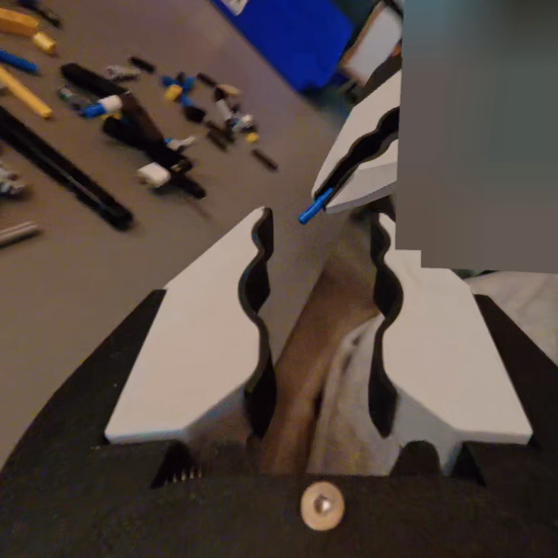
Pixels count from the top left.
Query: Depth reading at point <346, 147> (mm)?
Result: 187
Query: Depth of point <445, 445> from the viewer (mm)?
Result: 63
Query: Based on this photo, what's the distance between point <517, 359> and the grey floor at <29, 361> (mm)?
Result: 143
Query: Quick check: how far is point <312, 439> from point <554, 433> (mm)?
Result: 144
